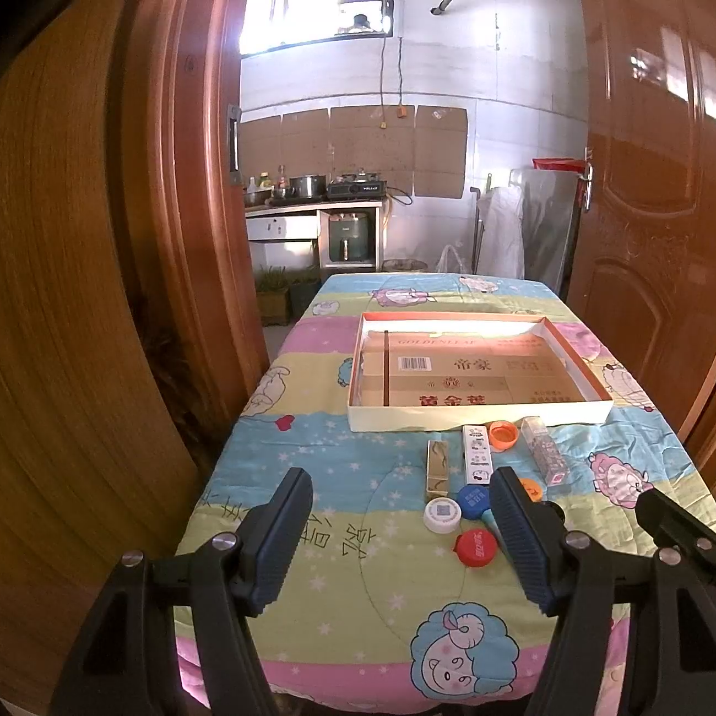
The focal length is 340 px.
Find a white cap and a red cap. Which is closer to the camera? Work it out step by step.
White cap: pixel (440, 513), depth ~ 25.3 cm
Red cap: pixel (477, 545), depth ~ 22.8 cm
Comparison: 22.8 < 25.3
Closer to the camera: red cap
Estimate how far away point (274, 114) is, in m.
1.616
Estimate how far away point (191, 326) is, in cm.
28.1
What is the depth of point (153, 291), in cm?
24.8
